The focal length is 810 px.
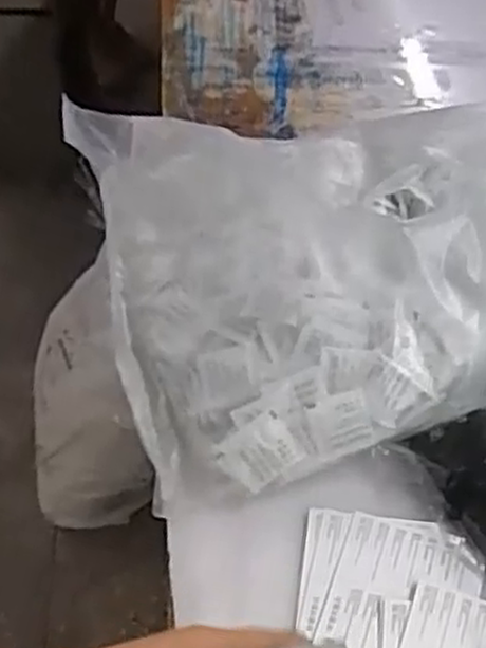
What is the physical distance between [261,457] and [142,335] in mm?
133

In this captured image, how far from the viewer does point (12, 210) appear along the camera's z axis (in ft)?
6.448

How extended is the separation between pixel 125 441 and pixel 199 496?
29.76 inches

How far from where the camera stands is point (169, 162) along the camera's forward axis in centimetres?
64.0

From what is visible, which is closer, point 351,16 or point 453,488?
point 453,488

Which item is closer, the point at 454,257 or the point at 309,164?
the point at 454,257

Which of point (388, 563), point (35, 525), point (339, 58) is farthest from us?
point (35, 525)

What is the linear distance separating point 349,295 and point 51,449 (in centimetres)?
89.4

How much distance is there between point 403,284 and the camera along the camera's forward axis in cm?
56.1

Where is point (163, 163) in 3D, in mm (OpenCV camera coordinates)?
(-58, -119, 648)

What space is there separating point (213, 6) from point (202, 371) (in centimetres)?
68.4

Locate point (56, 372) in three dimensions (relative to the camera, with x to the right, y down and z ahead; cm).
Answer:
(-29.3, 8.1, 132.9)

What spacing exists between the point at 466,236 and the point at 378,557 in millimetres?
225

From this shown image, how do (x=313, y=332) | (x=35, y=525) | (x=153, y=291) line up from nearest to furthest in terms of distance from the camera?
(x=313, y=332) → (x=153, y=291) → (x=35, y=525)

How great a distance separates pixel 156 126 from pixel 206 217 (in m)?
0.116

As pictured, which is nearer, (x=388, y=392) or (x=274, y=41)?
(x=388, y=392)

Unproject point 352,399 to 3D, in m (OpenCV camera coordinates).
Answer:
(0.070, 0.048, 0.516)

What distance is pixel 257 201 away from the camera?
63.4cm

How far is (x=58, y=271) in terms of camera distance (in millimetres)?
1759

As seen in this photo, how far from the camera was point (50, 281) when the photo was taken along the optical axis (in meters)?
1.741

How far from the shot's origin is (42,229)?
189.5cm

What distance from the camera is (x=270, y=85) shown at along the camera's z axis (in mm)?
930

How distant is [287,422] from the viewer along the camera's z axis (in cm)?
51.3
